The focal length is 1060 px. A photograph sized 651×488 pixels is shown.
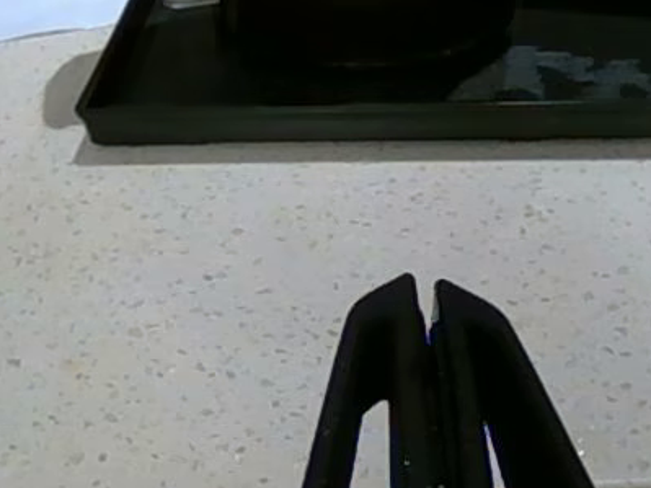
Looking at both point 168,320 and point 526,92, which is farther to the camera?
point 526,92

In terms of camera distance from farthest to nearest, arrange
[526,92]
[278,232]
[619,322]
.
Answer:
[526,92] → [278,232] → [619,322]

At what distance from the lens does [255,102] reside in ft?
1.489

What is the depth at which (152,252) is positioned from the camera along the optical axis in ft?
1.259

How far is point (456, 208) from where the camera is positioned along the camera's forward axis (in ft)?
1.284

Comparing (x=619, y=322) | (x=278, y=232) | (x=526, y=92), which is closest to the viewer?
(x=619, y=322)

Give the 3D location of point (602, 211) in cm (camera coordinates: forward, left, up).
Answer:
(38.3, -9.9, 1.1)

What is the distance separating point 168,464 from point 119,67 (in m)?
0.224

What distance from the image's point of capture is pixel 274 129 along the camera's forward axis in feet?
1.393

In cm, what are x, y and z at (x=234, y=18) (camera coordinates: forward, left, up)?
(48.3, 4.1, 9.8)

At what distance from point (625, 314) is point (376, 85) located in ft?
0.535

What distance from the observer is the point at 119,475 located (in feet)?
0.991

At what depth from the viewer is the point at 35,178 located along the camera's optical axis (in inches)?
16.80

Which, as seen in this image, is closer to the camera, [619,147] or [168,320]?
[168,320]

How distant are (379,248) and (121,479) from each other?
0.414 feet

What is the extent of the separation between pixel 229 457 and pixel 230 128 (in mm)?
163

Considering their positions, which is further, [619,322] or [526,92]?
[526,92]

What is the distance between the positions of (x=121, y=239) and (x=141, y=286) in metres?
0.030

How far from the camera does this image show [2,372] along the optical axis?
340 millimetres

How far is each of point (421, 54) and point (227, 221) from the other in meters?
0.124

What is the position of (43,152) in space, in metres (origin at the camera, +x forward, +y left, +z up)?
(0.441, 0.116, 0.036)

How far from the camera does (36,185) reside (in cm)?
42.2

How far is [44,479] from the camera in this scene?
0.994 feet
